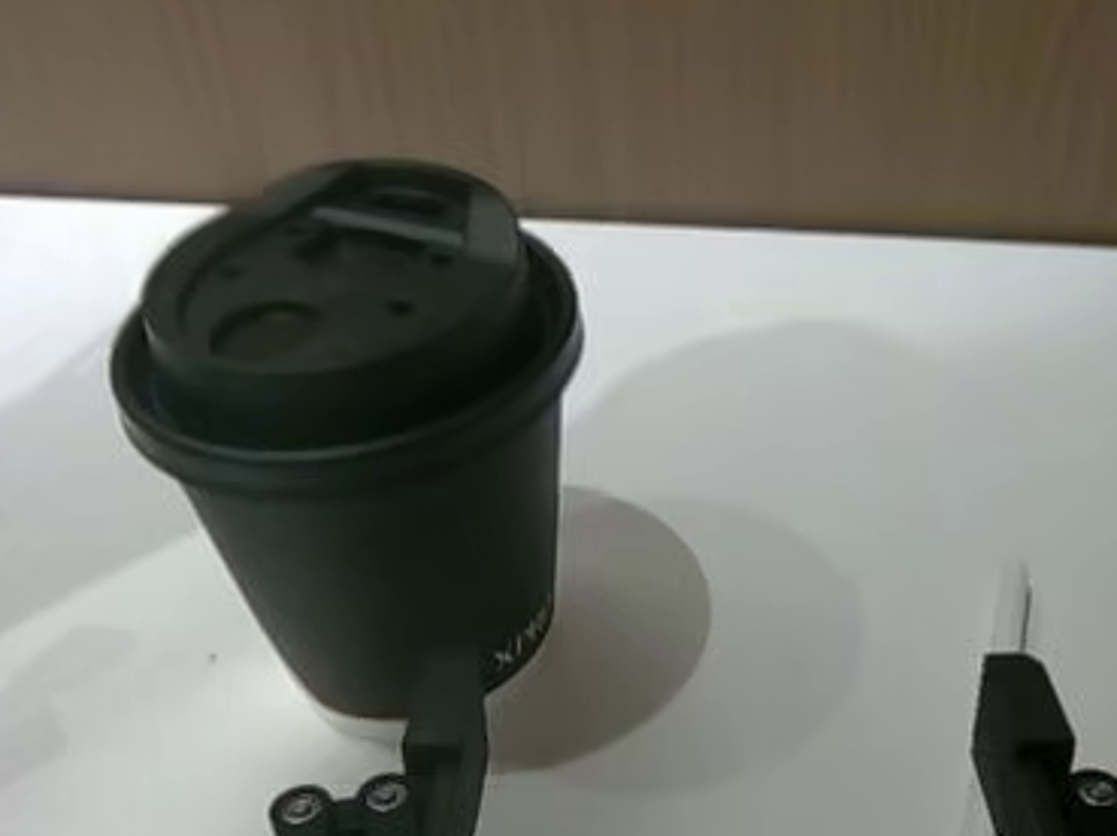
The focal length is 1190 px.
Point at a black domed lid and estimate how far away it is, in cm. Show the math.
Location: (337, 310)
Endpoints: (149, 343), (525, 263)
Apparent span = √((525 − 149)² + (343 − 263)²) = 384 px
True span ≈ 6.9 cm
Distance = focal length × true span ÷ apparent span = 1190 × 6.9 ÷ 384 = 21.4 cm
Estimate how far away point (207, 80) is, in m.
0.456
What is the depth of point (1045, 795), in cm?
15.2
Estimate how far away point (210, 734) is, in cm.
28.0
